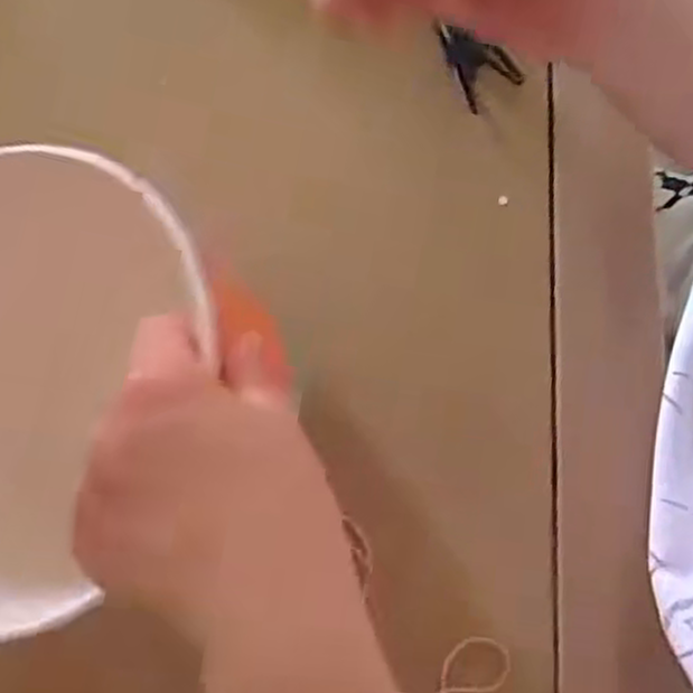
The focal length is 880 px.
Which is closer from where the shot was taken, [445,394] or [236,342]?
[236,342]

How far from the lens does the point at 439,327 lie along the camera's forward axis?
1.685 ft

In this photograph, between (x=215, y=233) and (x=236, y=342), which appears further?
(x=215, y=233)

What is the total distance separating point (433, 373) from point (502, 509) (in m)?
0.09

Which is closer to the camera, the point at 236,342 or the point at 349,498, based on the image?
the point at 236,342

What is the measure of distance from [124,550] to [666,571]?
0.26 metres

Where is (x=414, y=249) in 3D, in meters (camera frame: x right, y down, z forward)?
(0.040, -0.057, 0.506)

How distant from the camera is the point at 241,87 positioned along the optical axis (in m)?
0.48

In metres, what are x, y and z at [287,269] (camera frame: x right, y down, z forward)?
(-0.032, -0.045, 0.503)

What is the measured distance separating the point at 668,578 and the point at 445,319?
0.612 ft

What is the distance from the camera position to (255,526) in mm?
274

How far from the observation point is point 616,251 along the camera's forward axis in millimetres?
504

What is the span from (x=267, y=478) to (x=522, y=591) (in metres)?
0.25

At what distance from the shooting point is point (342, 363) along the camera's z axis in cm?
50.9

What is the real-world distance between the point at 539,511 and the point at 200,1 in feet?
1.14

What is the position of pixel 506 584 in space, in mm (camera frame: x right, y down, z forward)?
(88, 127, 488)

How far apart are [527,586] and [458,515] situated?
52 mm

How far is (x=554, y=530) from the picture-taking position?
1.642 feet

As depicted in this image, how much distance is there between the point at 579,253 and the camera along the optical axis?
50.4 cm

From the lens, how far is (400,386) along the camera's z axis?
0.51 m

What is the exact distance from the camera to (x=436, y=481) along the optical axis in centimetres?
50.6
